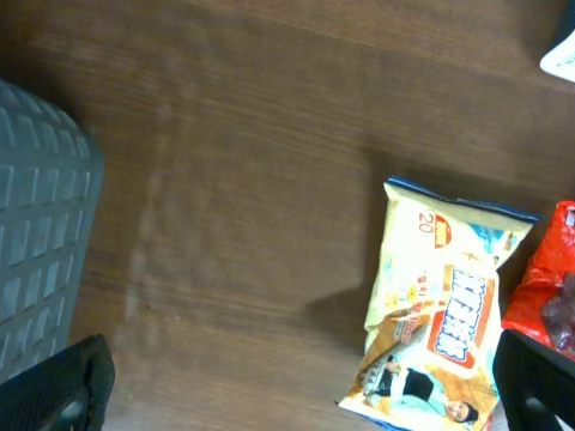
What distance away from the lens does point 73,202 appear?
0.311 m

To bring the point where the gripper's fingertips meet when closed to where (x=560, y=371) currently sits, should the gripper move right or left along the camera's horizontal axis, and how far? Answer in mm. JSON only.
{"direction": "right", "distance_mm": 47}

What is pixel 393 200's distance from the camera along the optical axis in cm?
31.7

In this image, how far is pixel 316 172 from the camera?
1.148 ft

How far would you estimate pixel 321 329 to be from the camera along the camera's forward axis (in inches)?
14.15

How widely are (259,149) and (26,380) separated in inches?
11.59

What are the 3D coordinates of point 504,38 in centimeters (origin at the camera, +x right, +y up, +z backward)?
(19.2, 15.6, -33.2)

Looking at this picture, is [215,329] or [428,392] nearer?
[428,392]

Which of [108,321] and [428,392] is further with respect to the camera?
[108,321]

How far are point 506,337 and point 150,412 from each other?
1.228 feet

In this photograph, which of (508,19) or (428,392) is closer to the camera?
(428,392)

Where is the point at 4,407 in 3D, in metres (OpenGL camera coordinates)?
(-0.046, -0.031, -0.065)

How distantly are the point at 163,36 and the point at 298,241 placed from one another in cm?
21.9

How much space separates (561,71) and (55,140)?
400 mm

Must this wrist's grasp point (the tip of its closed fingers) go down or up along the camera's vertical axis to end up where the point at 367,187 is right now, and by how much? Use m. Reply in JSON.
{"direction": "up", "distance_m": 0.059}

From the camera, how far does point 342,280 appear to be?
35.5 cm

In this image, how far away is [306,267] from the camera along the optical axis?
356mm

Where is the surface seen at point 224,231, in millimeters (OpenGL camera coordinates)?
(-57, -15, -358)

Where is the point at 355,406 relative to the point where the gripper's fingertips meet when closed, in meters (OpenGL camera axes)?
(0.050, -0.117, -0.208)

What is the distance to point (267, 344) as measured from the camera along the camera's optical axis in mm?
363

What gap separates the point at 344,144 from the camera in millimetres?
347

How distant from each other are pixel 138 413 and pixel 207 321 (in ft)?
0.374

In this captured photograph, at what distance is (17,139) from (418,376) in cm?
32.2

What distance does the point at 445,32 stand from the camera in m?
0.335

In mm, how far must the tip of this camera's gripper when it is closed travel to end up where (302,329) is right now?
275
